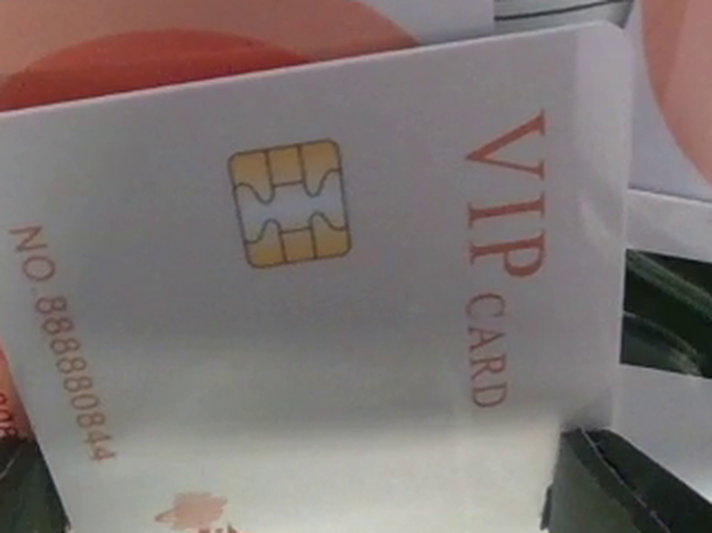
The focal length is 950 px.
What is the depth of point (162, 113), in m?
0.074
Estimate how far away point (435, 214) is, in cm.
7.9
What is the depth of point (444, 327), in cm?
8.5
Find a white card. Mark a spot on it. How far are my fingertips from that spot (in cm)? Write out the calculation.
Where the fingertips would meet: pixel (314, 488), depth ~ 9.5 cm
White card: pixel (294, 254), depth ~ 8.1 cm
Ahead = object depth - fingertip depth = 8.1 - 9.5 = -1.4 cm
Right of the fingertips ~ -0.2 cm
Down from the fingertips ~ -2.5 cm
Total distance = sqrt(ahead**2 + right**2 + down**2) = sqrt((-1.4)**2 + (-0.2)**2 + (-2.5)**2) = 2.9 cm
